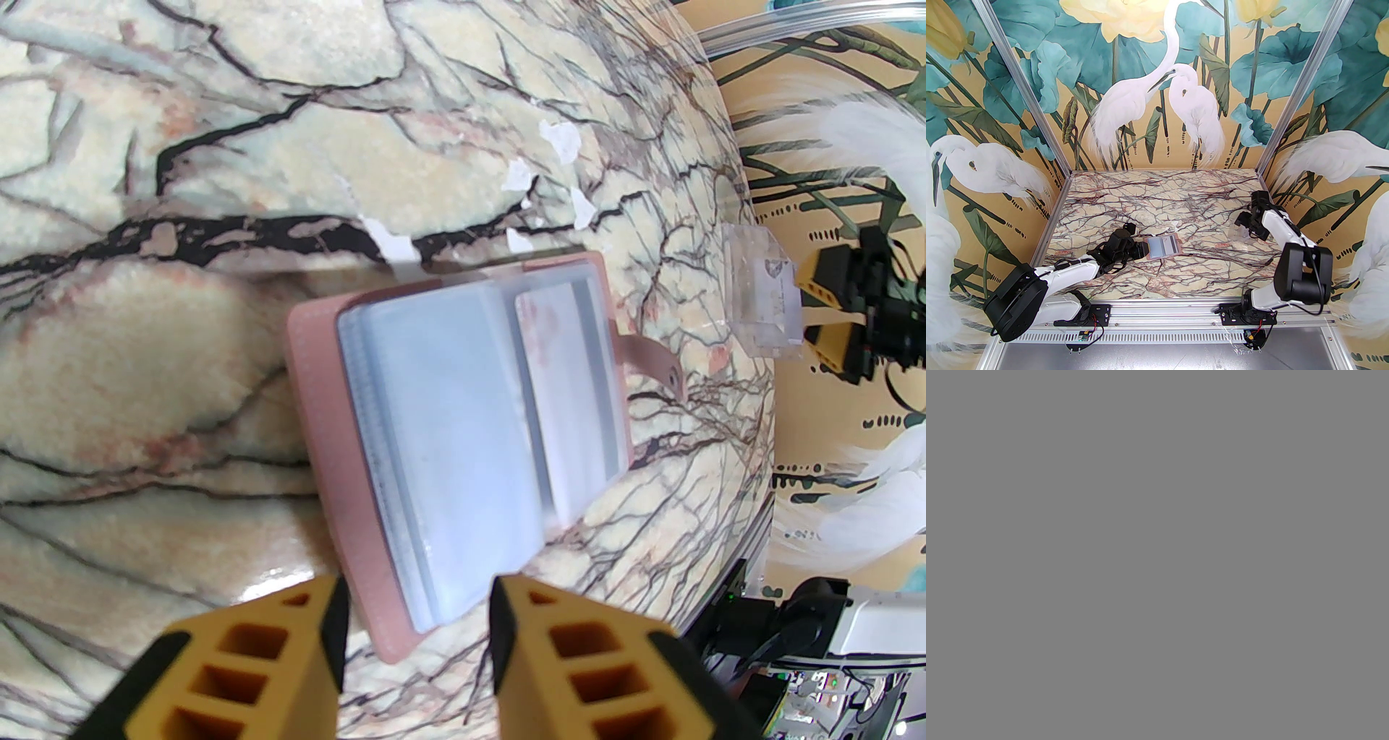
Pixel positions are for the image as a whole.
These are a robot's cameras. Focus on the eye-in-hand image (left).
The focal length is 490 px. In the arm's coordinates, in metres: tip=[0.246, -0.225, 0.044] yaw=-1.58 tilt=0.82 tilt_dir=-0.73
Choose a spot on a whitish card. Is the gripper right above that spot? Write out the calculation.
Whitish card: pixel (559, 374)
Going straight down, the gripper lands at: (302, 533)
Gap right in the picture ~ 0.097 m
Gap up in the picture ~ 0.048 m
Picture right, in the arm's axes = (cos(yaw), sin(yaw)) = (cos(-1.58), sin(-1.58)) = (-0.009, -1.000)
Picture up, in the arm's axes = (-sin(yaw), cos(yaw)) = (1.000, -0.009)
Move = gap right * picture right + gap up * picture up = 0.097 * (-0.009, -1.000) + 0.048 * (1.000, -0.009) = (0.047, -0.097) m
Goal = tip + move = (0.246, -0.225) + (0.047, -0.097) = (0.293, -0.322) m
Distance to move = sqrt(0.047**2 + (-0.097)**2) = 0.108 m
Lined up (within 0.02 m)? 0.108 >= 0.02, so no
